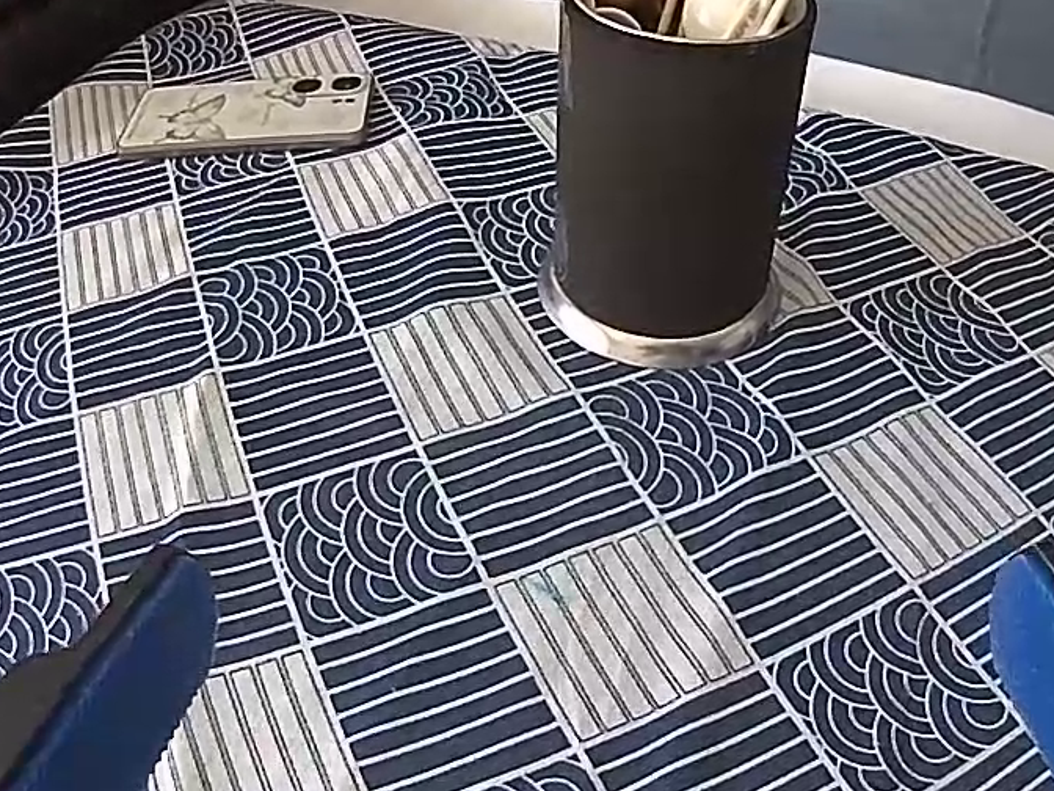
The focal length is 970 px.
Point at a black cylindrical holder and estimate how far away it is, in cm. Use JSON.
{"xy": [675, 135], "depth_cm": 37.3}
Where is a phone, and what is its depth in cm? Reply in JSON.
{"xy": [283, 107], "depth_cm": 58.6}
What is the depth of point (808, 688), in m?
0.325
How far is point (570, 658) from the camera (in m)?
0.333
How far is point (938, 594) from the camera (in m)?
0.355
